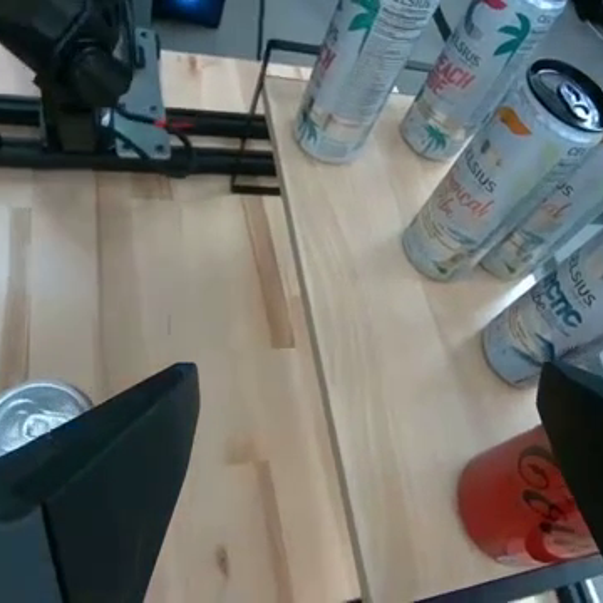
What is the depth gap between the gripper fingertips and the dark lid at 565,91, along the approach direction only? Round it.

21 centimetres.

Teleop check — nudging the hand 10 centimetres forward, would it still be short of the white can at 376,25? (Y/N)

Y.

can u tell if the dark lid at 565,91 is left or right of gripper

Right.

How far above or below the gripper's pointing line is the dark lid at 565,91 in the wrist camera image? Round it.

Up: 6 centimetres.

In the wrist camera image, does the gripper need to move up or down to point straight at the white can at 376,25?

Up.

